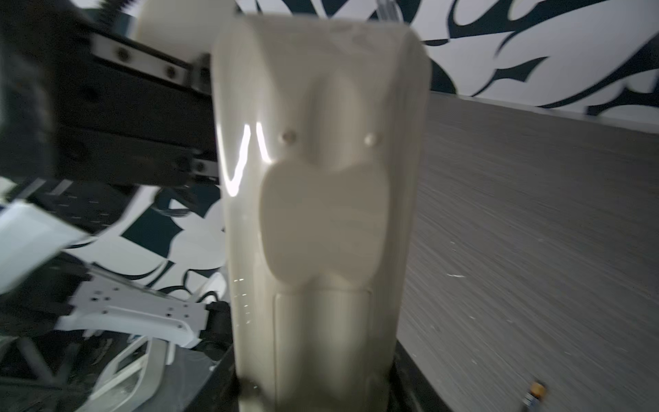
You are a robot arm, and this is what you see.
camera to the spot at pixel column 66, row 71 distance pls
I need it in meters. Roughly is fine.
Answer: 0.10 meters
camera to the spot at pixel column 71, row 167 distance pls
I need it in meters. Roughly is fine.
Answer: 0.10 meters
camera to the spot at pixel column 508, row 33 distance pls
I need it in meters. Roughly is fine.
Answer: 0.44 meters
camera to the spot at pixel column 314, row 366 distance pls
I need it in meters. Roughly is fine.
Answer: 0.06 meters
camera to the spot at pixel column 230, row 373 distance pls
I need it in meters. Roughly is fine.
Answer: 0.07 meters
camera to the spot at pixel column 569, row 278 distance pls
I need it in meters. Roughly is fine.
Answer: 0.30 meters
